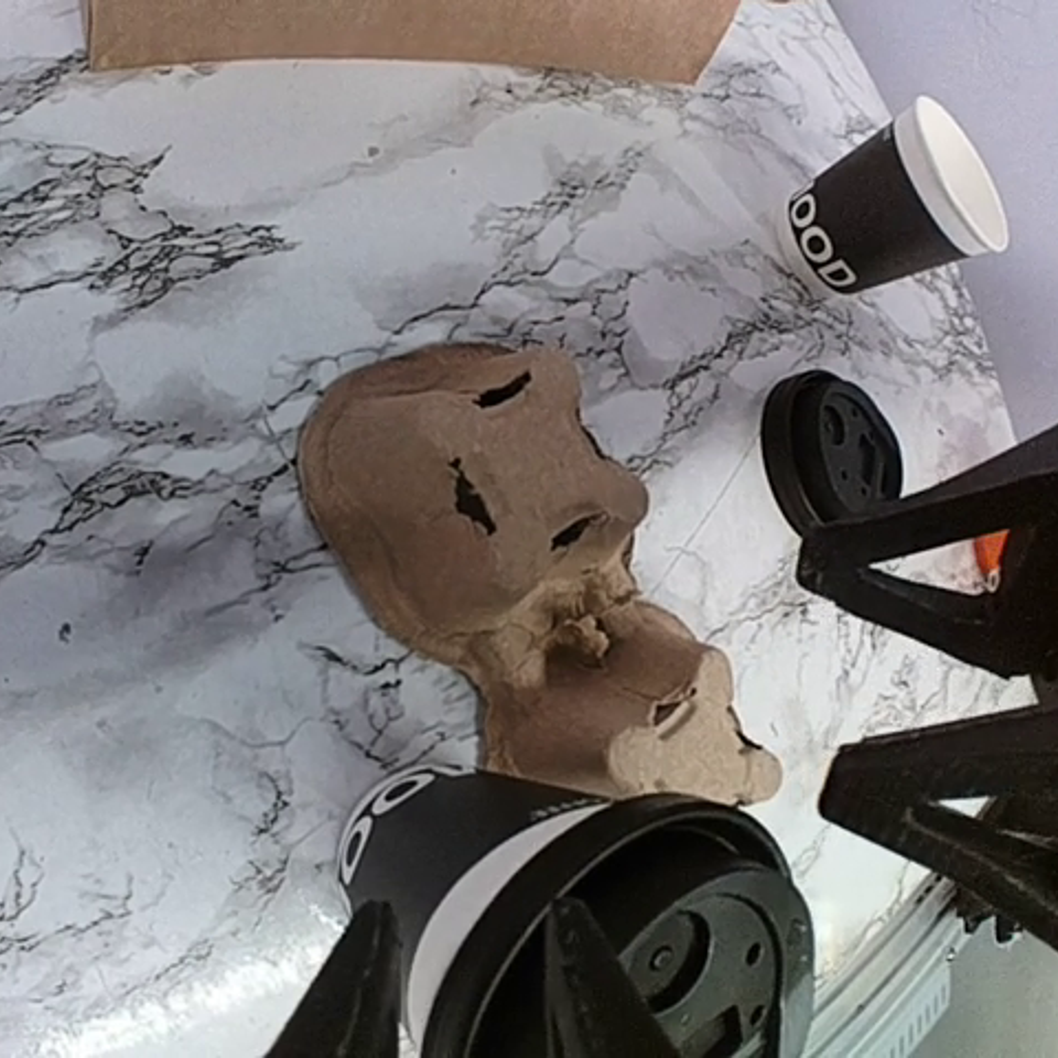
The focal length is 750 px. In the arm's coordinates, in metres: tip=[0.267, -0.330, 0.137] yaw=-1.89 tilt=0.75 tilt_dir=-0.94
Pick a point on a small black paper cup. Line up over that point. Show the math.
Small black paper cup: at (904, 208)
Where the gripper would land: (265, 791)
Gap right in the picture ≈ 0.261 m
Gap up in the picture ≈ 0.238 m
Picture right, in the arm's axes = (cos(yaw), sin(yaw)) = (cos(-1.89), sin(-1.89)) = (-0.314, -0.949)
Picture up, in the arm's axes = (-sin(yaw), cos(yaw)) = (0.949, -0.314)
Move = gap right × picture right + gap up × picture up = 0.261 × (-0.314, -0.949) + 0.238 × (0.949, -0.314) = (0.144, -0.322) m
New position = tip + move = (0.267, -0.330) + (0.144, -0.322) = (0.411, -0.652) m
Length of the move = √(0.144² + (-0.322)²) = 0.353 m
Lined up before moving (within 0.02 m)? 0.353 ≥ 0.02, so no
